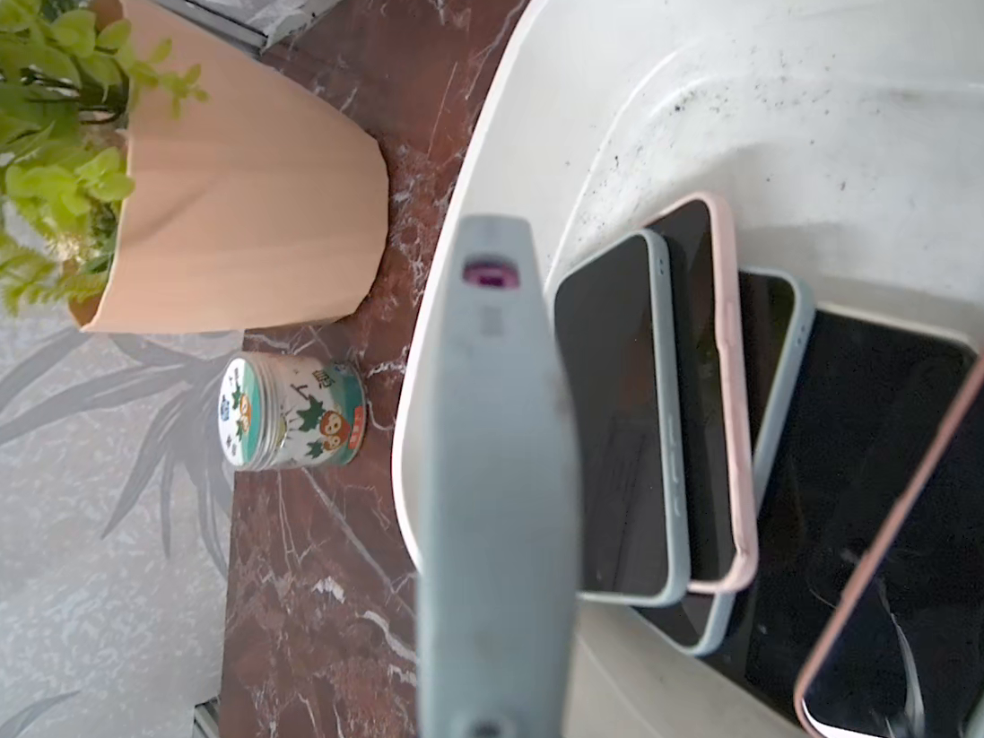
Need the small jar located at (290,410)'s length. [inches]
4.4

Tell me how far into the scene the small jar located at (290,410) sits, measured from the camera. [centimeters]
43.6

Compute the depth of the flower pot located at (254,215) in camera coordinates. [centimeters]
37.2

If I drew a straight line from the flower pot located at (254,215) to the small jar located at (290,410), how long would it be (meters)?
0.129

